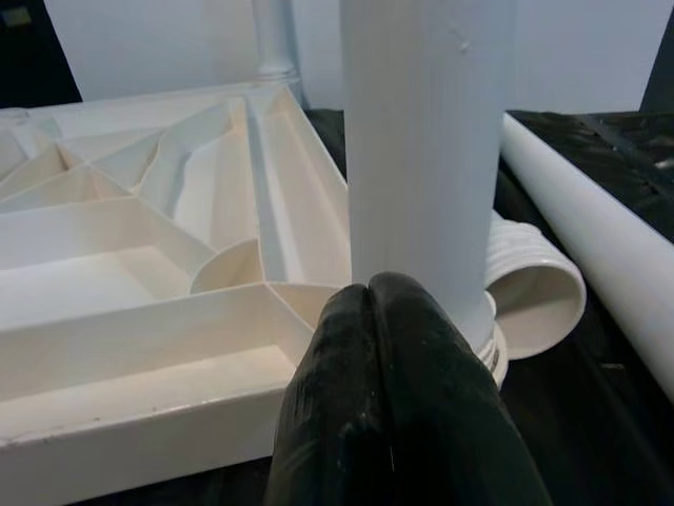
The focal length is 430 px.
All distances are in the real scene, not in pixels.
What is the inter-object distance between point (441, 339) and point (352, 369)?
15mm

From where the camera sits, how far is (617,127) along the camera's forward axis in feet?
1.651

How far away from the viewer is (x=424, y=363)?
0.062 m

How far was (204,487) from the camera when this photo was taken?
0.147 meters

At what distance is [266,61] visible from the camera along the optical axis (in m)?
0.551

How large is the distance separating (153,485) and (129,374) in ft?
0.128

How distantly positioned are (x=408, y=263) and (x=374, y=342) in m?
0.053

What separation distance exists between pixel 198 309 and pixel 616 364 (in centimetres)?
18.1

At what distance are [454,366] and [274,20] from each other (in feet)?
1.867

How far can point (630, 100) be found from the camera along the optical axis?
533mm

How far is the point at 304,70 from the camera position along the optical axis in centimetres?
55.4

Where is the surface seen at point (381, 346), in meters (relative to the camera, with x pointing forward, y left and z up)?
(0.067, -0.007, -0.015)

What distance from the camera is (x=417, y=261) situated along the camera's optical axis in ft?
0.391

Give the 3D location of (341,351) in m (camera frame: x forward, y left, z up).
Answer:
(0.065, -0.001, -0.016)

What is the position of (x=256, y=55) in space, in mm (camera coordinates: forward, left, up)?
(559, 107, 255)

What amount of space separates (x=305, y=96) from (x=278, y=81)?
40 millimetres

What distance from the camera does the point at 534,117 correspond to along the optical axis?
511mm

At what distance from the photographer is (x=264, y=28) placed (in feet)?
1.763
